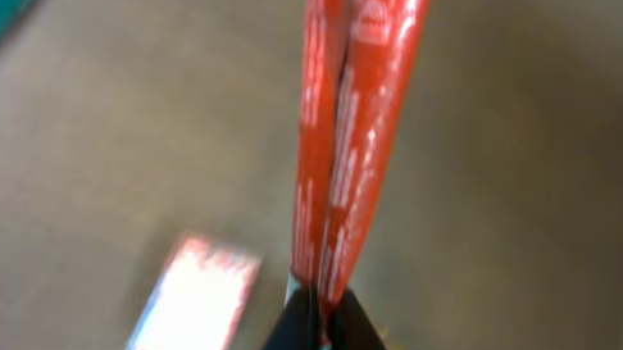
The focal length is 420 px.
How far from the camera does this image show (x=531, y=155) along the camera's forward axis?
443 mm

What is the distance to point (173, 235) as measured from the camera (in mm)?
286

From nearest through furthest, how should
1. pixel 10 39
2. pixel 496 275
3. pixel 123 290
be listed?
pixel 10 39 < pixel 123 290 < pixel 496 275

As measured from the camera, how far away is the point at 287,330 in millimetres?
73

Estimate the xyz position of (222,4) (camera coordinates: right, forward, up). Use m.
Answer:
(-0.062, 0.286, 0.119)

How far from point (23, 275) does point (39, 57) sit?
129 millimetres

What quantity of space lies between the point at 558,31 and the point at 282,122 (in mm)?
347

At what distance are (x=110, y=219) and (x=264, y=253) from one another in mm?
108

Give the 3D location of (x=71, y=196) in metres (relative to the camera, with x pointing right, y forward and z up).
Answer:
(-0.146, 0.258, -0.013)

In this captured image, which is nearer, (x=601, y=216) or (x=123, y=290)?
(x=123, y=290)

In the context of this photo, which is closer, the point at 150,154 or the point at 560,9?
the point at 150,154

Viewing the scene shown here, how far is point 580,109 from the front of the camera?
47.4 cm

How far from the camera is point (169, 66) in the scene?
10.82 inches

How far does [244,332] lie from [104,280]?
4.16 inches

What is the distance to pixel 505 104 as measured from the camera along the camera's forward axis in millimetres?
418

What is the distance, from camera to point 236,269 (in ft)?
1.007

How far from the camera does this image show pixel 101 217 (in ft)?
0.873

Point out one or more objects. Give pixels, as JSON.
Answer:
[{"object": "thin red packet", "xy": [354, 91]}]
